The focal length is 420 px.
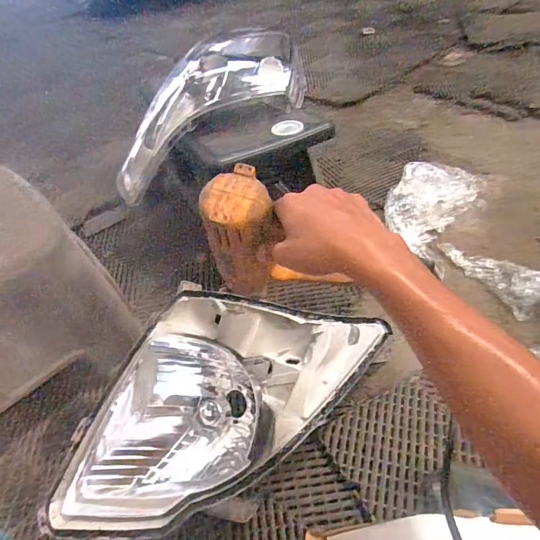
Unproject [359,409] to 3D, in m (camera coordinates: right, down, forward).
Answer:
(0.149, 0.233, 0.700)

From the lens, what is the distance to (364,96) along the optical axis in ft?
5.236

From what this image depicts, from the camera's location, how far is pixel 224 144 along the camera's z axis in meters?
0.796

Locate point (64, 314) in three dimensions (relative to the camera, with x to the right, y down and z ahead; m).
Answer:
(-0.349, 0.076, 0.715)

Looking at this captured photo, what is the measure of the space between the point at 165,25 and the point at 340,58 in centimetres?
96.9

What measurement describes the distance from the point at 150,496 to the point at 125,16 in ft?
7.395

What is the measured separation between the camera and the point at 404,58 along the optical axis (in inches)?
64.02

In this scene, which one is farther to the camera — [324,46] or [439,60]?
[324,46]

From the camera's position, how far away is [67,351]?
2.390ft

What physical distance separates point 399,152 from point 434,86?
45.5 centimetres

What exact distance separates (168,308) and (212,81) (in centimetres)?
42.1

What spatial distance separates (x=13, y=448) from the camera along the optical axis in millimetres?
727

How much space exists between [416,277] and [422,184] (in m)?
0.802

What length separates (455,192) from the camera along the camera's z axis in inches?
40.13

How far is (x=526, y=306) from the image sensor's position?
0.794m

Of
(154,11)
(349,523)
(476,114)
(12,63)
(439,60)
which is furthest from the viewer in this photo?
(154,11)

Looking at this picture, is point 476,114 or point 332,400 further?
point 476,114

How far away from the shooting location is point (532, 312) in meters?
0.783

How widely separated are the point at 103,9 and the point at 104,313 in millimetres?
1980

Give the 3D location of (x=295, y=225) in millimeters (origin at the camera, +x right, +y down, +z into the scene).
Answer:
(23, -39, 369)

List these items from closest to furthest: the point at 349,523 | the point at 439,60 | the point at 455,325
the point at 455,325, the point at 349,523, the point at 439,60

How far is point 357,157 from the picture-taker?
1296 millimetres

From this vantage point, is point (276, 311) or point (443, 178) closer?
point (276, 311)
